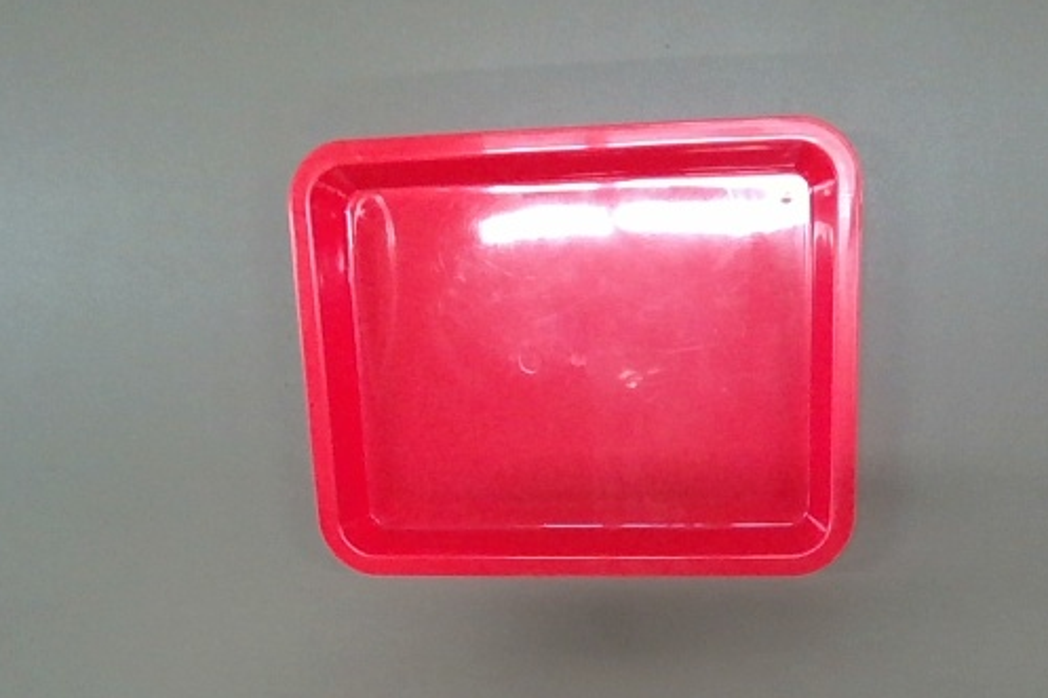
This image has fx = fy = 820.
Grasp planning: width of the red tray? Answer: Approximately 328mm.
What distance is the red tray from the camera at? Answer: Approximately 513mm.
